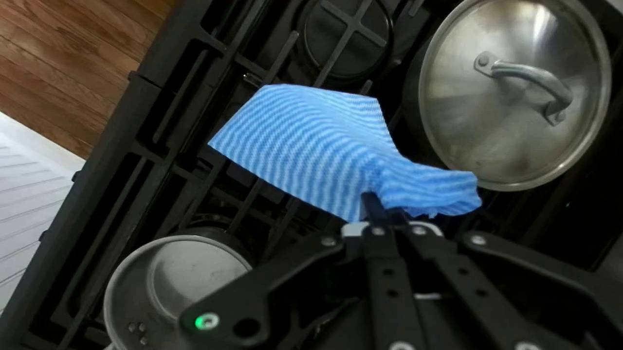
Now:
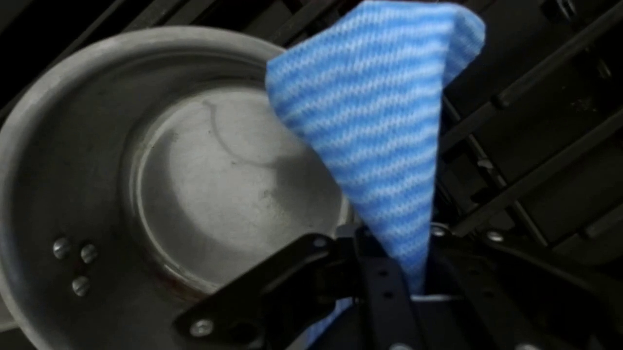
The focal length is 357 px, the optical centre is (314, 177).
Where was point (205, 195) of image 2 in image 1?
[189, 288]
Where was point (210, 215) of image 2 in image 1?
[195, 296]
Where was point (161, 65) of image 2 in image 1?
[153, 251]
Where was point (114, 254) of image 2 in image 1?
[158, 330]
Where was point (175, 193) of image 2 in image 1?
[175, 292]
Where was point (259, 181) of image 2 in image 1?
[208, 269]
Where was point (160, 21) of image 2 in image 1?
[142, 220]
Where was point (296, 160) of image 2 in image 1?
[223, 257]
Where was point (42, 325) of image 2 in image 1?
out of view
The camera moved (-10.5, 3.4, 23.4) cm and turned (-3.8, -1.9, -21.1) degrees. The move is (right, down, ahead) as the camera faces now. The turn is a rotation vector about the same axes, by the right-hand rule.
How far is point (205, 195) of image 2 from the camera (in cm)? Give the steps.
Match in image 1: (189, 288)
Lens distortion: small
With the camera's turn undone = (189, 288) rotated by (3.8, 1.9, 21.1) degrees = (177, 213)
Shift in x = 177 - 205 = -28 px
Pixels from centre = 177 - 314 = -137 px
Depth = (focal length × move right - pixels from centre × move ahead) / shift = (357 × (-10.5) - (-137) × 23.4) / (-28) = (-3748.5 - (-3205.8)) / (-28) = -542.7 / (-28) = 19.4 cm
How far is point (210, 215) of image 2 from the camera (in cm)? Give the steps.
Match in image 1: (195, 296)
Lens distortion: small
With the camera's turn undone = (195, 296) rotated by (3.8, 1.9, 21.1) degrees = (180, 223)
Shift in x = 180 - 210 = -30 px
Pixels from centre = 180 - 314 = -134 px
Depth = (focal length × move right - pixels from centre × move ahead) / shift = (357 × (-10.5) - (-134) × 23.4) / (-30) = (-3748.5 - (-3135.6)) / (-30) = -612.9 / (-30) = 20.4 cm
